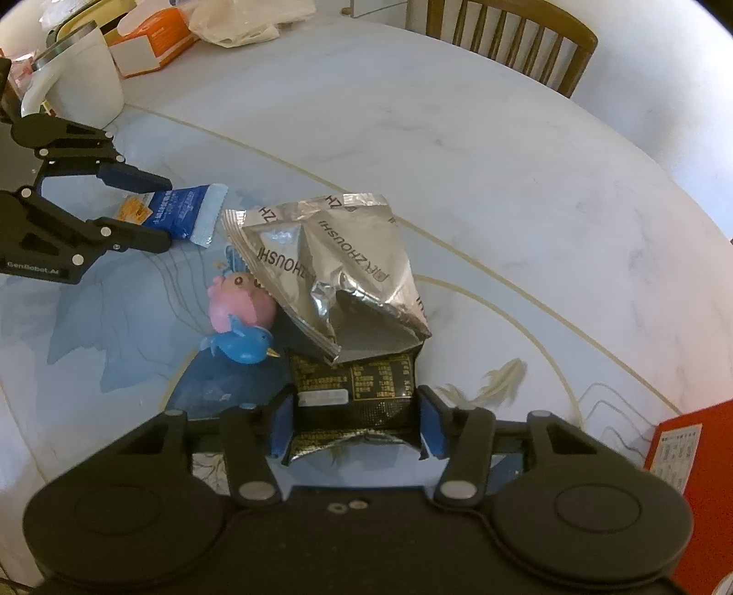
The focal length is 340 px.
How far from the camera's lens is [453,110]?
30.1 centimetres

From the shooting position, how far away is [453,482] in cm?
6.0

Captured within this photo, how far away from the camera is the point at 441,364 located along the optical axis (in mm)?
179

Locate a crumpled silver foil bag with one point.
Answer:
(330, 256)

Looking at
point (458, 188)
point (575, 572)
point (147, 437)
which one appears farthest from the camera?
point (458, 188)

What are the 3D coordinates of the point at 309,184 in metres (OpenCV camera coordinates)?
(-0.041, -0.092, 0.226)

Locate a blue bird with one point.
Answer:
[243,346]

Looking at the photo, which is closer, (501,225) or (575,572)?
(575,572)

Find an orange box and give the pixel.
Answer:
[151, 41]

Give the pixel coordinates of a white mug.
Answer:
(77, 82)

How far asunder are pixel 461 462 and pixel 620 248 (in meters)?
0.293

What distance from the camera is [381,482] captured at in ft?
0.495

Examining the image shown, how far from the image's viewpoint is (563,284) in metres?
0.218

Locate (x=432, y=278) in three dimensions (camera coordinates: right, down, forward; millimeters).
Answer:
(38, -22, 201)

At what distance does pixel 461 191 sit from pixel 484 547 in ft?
0.802

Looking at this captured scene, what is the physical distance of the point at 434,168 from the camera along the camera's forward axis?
0.249m

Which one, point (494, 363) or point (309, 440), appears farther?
point (494, 363)

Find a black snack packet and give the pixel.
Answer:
(352, 389)

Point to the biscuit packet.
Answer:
(183,212)

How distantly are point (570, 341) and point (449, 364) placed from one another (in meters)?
0.092

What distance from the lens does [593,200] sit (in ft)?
0.898

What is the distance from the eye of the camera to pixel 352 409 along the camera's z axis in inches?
5.00

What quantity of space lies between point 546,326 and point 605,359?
5.5 centimetres
